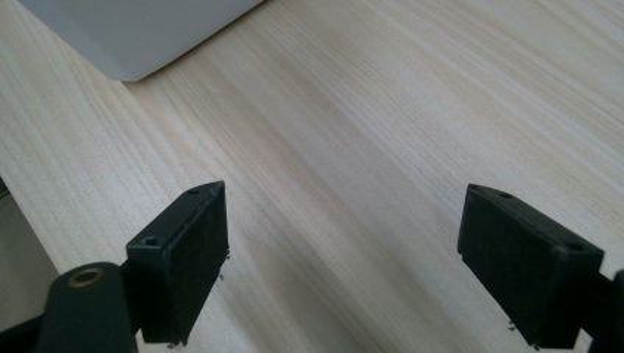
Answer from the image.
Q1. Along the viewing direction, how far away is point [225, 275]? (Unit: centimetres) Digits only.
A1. 12.7

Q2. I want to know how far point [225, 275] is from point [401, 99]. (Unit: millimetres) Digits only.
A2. 109

